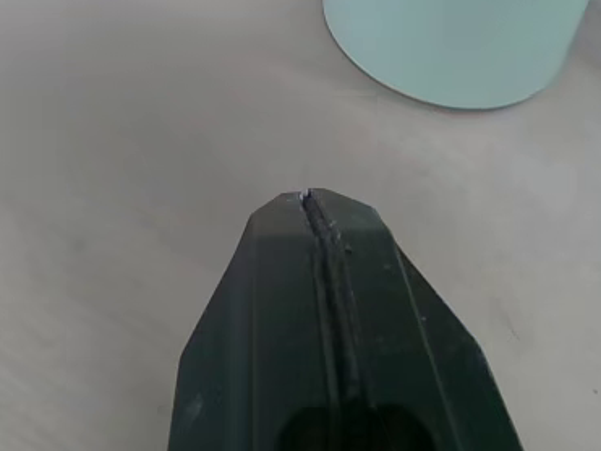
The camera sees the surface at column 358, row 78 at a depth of 19.2 centimeters.
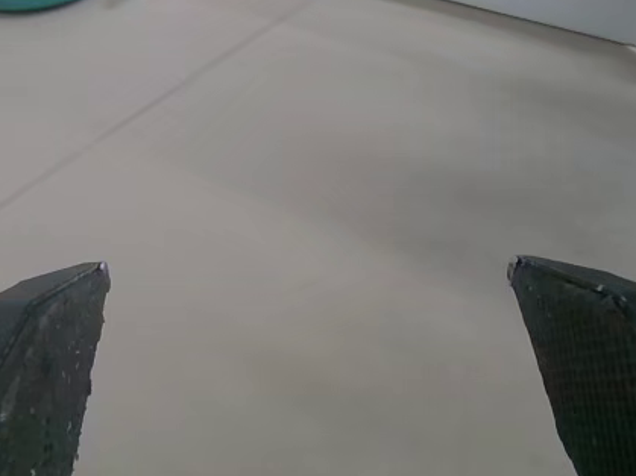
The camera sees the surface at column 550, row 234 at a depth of 27.4 centimeters.
